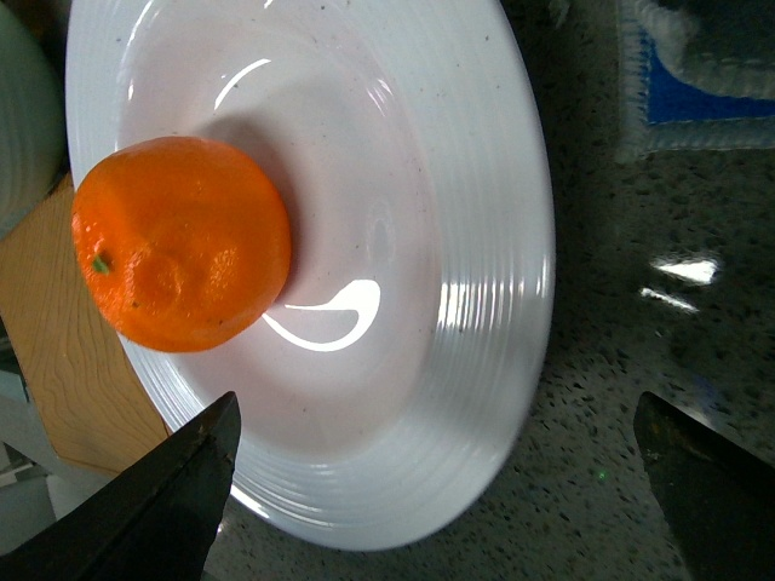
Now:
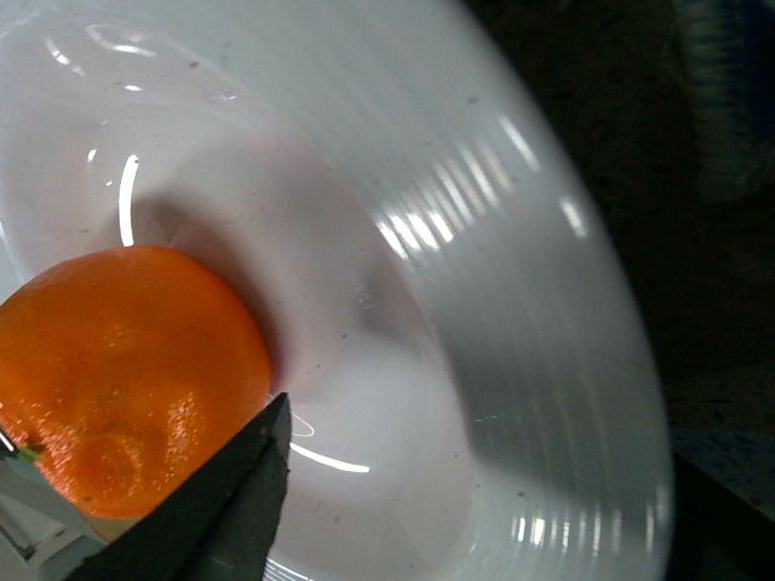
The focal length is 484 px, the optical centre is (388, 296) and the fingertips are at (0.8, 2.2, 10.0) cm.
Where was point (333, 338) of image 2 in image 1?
[348, 249]
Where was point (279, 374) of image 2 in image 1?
[294, 276]
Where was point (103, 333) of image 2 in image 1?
[188, 184]
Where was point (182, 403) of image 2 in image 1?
[226, 255]
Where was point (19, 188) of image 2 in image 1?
[143, 83]
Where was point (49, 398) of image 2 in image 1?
[138, 215]
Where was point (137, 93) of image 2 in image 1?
[264, 30]
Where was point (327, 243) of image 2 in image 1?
[366, 171]
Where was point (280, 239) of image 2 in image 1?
[330, 162]
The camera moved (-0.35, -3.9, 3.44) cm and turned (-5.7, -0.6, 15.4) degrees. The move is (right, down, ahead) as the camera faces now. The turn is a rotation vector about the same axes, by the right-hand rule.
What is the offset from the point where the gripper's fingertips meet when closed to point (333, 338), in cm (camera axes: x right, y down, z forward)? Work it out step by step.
In image 1: (348, 249)
Lens distortion: small
With the camera's turn undone = (348, 249) rotated by (5.7, 0.6, -15.4) degrees = (335, 212)
Parallax in y = 212 − 338 = -126 px
Pixels from centre = 212 − 296 = -84 px
Depth = (focal length × move down − pixels from centre × move ahead) / parallax = (484 × (-3.9) − (-84) × 3.44) / (-126) = (-1887.6 − (-288.96)) / (-126) = -1598.64 / (-126) = 12.7 cm
Right of the camera = (x − centre x) × depth / focal length = (333 − 388) × 12.7 / 484 = -1.4 cm
Down from the camera = (y − centre y) × depth / focal length = (338 − 296) × 12.7 / 484 = 1.1 cm
Offset = (right, down, depth) − fingertips = (-1.4, 1.1, 12.7) − (0.8, 2.2, 10.0) = (-2.2, -1.1, 2.7) cm
Between the fingers? no
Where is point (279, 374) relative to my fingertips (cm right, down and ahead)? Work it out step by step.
In image 1: (294, 276)
Lens distortion: small
With the camera's turn undone = (294, 276) rotated by (5.7, 0.6, -15.4) degrees = (290, 253)
Parallax in y = 253 − 374 = -121 px
Pixels from centre = 253 − 296 = -43 px
Depth = (focal length × move down − pixels from centre × move ahead) / parallax = (484 × (-3.9) − (-43) × 3.44) / (-121) = (-1887.6 − (-147.92)) / (-121) = -1739.68 / (-121) = 14.4 cm
Right of the camera = (x − centre x) × depth / focal length = (279 − 388) × 14.4 / 484 = -3.2 cm
Down from the camera = (y − centre y) × depth / focal length = (374 − 296) × 14.4 / 484 = 2.3 cm
Offset = (right, down, depth) − fingertips = (-3.2, 2.3, 14.4) − (0.8, 2.2, 10.0) = (-4.0, 0.1, 4.4) cm
Between the fingers? no
